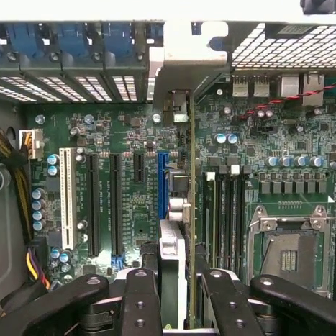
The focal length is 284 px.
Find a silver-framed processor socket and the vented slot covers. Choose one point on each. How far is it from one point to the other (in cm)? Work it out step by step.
Silver-framed processor socket: pixel (289, 252), depth: about 25.9 cm
Vented slot covers: pixel (35, 88), depth: about 17.9 cm
Offset across the image: about 23.8 cm
Depth offset = 25.9 - 17.9 = 8.0 cm
Straight-line distance = sqrt(offset across the image^2 + depth offset^2) = sqrt(23.8^2 + 8.0^2) = 25.1 cm
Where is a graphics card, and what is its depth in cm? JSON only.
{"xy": [174, 250], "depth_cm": 12.7}
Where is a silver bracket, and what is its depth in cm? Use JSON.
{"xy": [185, 59], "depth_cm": 9.6}
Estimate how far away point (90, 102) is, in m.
0.240
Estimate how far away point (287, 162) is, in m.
0.245
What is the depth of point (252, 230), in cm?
25.1
